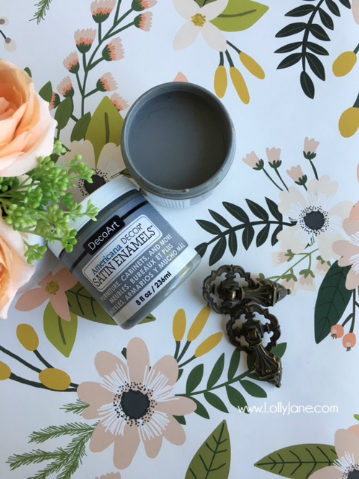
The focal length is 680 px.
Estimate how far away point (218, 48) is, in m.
0.483
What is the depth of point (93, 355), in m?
0.469
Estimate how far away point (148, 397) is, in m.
0.466
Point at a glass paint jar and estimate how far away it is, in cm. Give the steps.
Position in the image: (127, 253)
Edge pixels: (98, 188), (152, 310)
Apparent size = √((152 − 98)² + (310 − 188)²) = 133 px
Real size ≈ 8.3 cm
Depth = focal length × real size ÷ apparent size = 680 × 8.3 ÷ 133 = 42.4 cm
